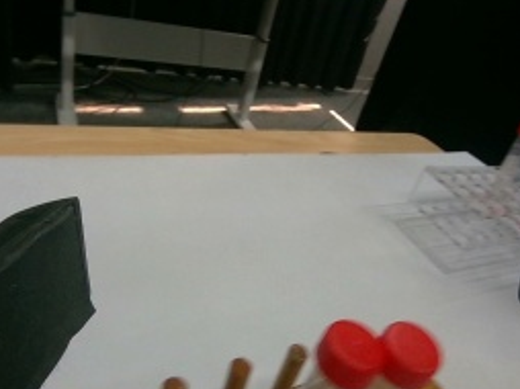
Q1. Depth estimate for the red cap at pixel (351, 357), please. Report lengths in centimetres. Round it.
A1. 14 centimetres

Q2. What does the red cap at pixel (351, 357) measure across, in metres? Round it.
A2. 0.02 metres

